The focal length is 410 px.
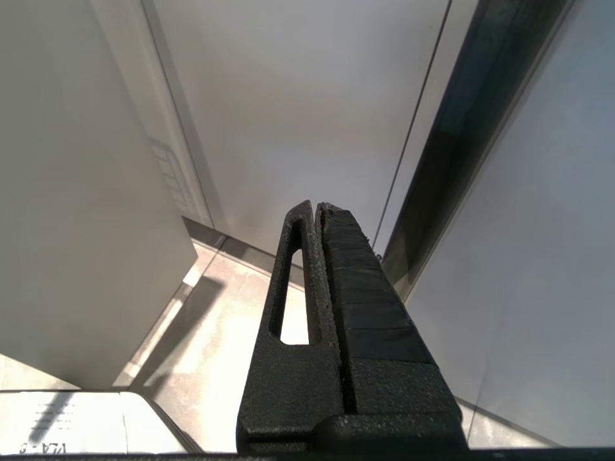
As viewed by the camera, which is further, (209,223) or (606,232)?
(209,223)

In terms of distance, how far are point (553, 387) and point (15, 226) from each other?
2.041 ft

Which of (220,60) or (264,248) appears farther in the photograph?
(264,248)

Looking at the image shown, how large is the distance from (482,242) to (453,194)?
49 millimetres

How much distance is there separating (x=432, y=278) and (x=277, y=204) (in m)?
0.260

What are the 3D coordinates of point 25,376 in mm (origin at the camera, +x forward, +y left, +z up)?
(729, 525, -273)

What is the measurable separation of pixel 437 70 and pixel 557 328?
0.894ft

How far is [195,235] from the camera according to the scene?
84.6cm

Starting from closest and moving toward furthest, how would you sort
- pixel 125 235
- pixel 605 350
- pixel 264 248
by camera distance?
1. pixel 605 350
2. pixel 125 235
3. pixel 264 248

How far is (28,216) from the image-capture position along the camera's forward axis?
0.398 meters

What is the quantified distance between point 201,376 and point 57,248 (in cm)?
39.3

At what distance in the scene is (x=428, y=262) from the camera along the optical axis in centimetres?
43.0

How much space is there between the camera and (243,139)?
20.46 inches

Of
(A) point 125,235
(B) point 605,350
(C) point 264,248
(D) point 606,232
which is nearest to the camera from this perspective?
(D) point 606,232

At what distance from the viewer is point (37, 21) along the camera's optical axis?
332mm

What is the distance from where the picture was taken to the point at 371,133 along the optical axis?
0.426 metres

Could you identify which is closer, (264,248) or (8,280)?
(8,280)

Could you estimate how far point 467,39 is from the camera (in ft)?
1.046

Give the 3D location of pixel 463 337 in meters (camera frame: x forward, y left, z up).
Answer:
(0.515, -0.192, -0.132)

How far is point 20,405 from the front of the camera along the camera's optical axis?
51.1 centimetres

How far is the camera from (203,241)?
84.6cm

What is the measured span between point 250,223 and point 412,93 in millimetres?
389

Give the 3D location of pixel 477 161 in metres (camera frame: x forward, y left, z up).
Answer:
(0.306, -0.124, 0.050)
